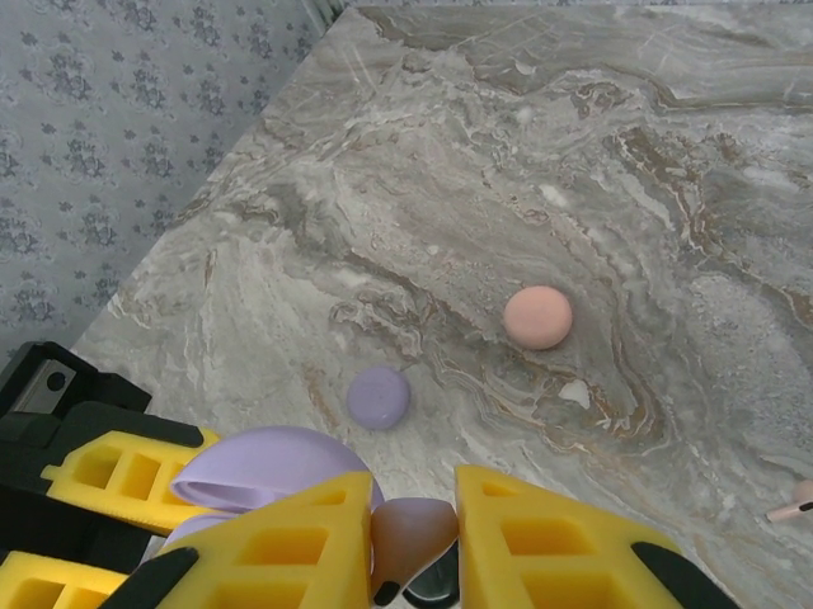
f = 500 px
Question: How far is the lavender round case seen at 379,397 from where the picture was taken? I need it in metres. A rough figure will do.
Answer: 0.37 metres or so.

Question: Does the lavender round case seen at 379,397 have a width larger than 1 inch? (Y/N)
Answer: Y

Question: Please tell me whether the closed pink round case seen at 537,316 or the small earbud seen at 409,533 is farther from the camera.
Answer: The farther one is the closed pink round case.

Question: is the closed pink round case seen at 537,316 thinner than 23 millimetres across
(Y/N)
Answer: N

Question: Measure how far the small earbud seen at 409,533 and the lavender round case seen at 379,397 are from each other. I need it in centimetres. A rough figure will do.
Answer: Estimated: 29 centimetres.

